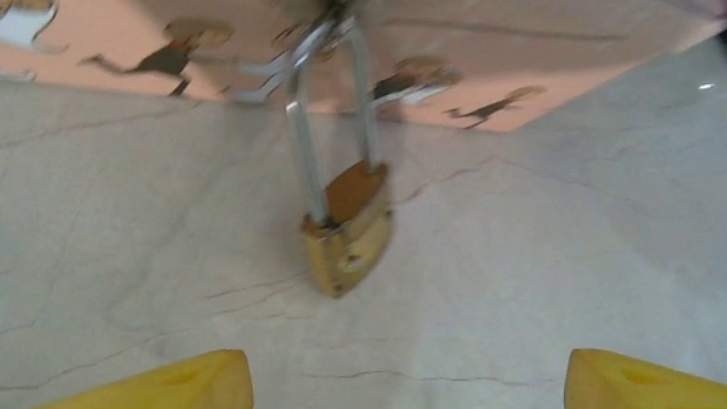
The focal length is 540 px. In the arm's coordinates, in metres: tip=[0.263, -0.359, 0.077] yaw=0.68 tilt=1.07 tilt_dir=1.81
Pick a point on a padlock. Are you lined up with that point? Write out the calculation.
Padlock: pixel (347, 227)
Going straight down, the gripper lands at: (275, 399)
Offset right in the image ≈ 0.003 m
Offset up in the image ≈ 0.037 m
Image right, in the arm's axes = (cos(yaw), sin(yaw)) = (cos(0.68), sin(0.68)) = (0.778, 0.629)
Image up, in the arm's axes = (-sin(yaw), cos(yaw)) = (-0.629, 0.778)
Move = offset right × image right + offset up × image up = 0.003 × (0.778, 0.629) + 0.037 × (-0.629, 0.778) = (-0.021, 0.031) m
New position = tip + move = (0.263, -0.359) + (-0.021, 0.031) = (0.242, -0.328) m
Distance to move = √((-0.021)² + 0.031²) = 0.037 m
Lined up (within 0.02 m)? 0.037 ≥ 0.02, so no
